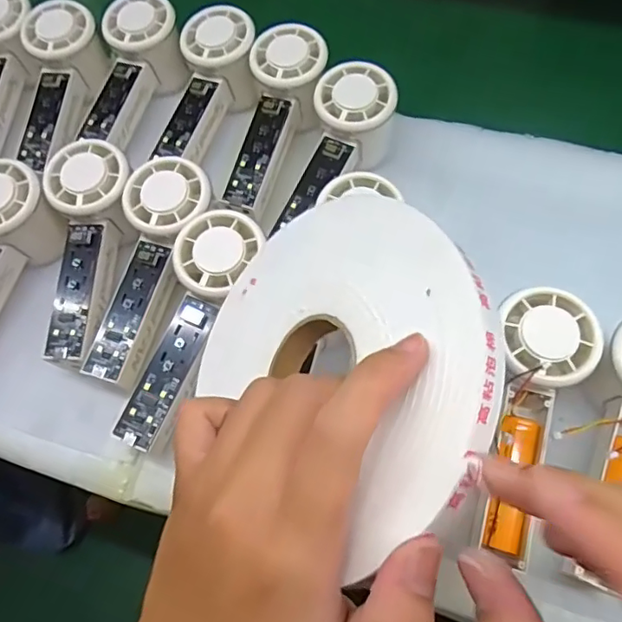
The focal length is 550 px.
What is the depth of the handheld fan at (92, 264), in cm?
37.7
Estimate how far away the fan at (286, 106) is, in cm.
40.8
